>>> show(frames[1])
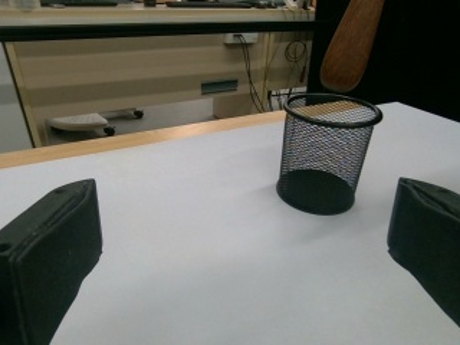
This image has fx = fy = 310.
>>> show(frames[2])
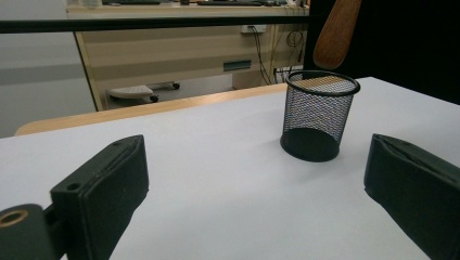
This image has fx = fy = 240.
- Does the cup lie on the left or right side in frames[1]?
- Right.
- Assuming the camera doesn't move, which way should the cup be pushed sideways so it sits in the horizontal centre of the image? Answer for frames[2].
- Left.
